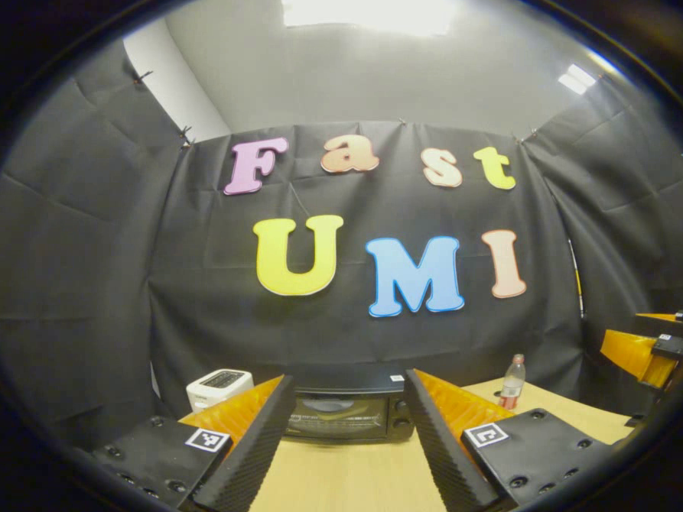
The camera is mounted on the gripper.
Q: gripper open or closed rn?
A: Open
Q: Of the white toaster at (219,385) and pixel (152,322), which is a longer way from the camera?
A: Pixel (152,322).
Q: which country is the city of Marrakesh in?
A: Morocco
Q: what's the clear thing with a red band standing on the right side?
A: It's a clear plastic bottle with a red label.
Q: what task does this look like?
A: Unclear, maybe approaching the oven
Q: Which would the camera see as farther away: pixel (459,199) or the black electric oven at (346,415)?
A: Pixel (459,199).
